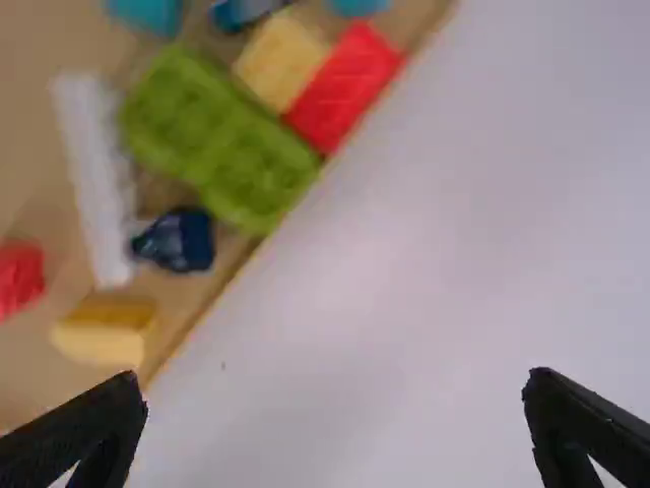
1. Which way must the camera pan, left or right, for the green block at pixel (218, 142) to arrive at the middle of the frame?
1. left 2. right
1
2. To bring the red block at pixel (345, 85) into the middle of the view after focusing on the green block at pixel (218, 142), should I tell the operator to pan left or right?
1. left 2. right
2
3. If a printer prints this photo starting from its bottom edge, which of the green block at pixel (218, 142) or the yellow block at pixel (282, 60) gets printed first?
1. the yellow block 2. the green block
2
